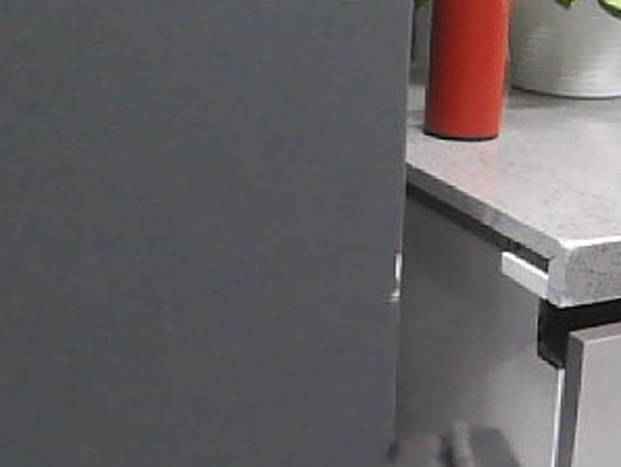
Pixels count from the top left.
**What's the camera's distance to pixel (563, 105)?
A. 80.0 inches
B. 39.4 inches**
B

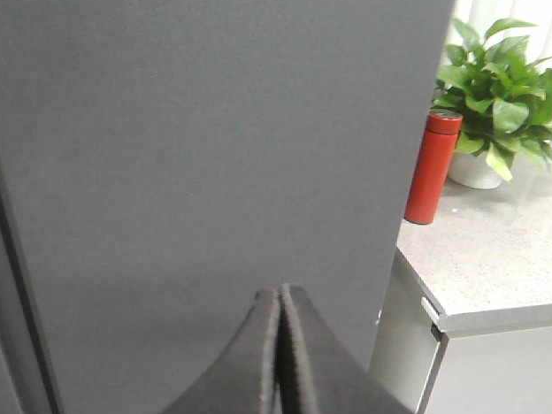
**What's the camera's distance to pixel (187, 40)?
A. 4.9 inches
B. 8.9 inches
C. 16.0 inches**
C

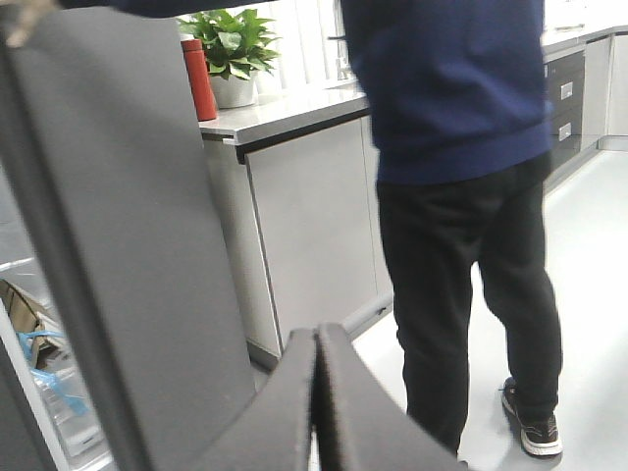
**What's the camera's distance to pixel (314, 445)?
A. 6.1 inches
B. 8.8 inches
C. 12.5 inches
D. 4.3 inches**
D

